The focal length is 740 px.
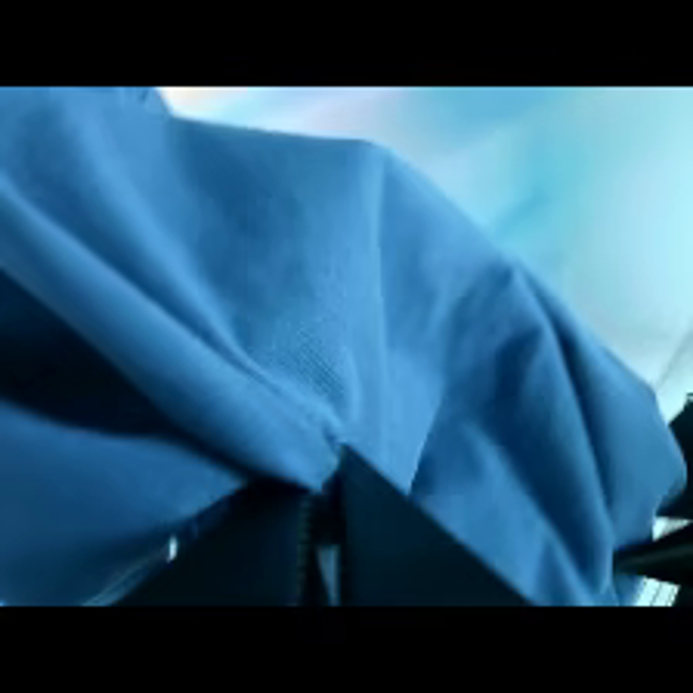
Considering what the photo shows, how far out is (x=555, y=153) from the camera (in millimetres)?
377

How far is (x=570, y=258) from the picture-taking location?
408 mm

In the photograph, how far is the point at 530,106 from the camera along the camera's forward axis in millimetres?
353

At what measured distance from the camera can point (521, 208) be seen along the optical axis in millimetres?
361

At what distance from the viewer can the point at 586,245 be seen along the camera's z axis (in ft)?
1.374

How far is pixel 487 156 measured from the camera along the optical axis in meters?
0.332
